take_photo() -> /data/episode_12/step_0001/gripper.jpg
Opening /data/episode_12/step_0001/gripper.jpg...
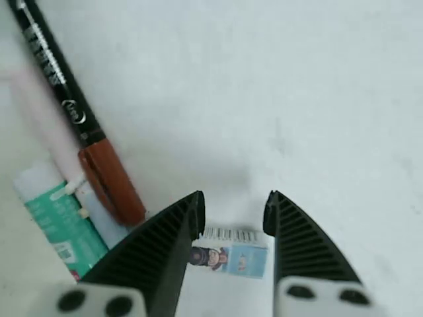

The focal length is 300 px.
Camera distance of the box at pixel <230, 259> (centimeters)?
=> roughly 14.6 centimetres
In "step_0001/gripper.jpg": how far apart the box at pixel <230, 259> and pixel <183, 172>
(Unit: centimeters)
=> roughly 4.9 centimetres
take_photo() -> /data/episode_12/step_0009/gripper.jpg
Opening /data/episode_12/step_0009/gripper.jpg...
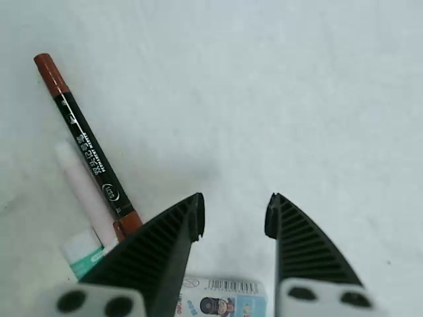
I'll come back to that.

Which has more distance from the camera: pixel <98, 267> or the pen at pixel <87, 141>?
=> the pen at pixel <87, 141>
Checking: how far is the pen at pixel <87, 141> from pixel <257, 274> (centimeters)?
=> roughly 13.8 centimetres
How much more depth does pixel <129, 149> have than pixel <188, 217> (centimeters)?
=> roughly 7.6 centimetres
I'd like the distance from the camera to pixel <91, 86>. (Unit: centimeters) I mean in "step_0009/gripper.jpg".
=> roughly 19.1 centimetres
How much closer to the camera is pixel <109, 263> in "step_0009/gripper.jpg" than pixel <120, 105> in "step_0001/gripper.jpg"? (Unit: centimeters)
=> 5.0 centimetres
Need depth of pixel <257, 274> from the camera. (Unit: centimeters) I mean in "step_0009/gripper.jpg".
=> roughly 20.0 centimetres
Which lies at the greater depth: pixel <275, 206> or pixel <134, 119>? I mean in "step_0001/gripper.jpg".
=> pixel <134, 119>
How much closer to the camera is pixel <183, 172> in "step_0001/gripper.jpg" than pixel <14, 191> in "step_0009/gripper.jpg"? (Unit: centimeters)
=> 4.1 centimetres
